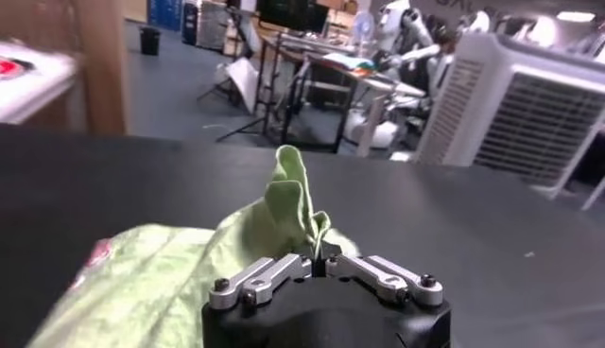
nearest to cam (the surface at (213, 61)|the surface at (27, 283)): the surface at (27, 283)
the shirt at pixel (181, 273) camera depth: 283 millimeters
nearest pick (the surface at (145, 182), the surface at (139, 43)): the surface at (145, 182)
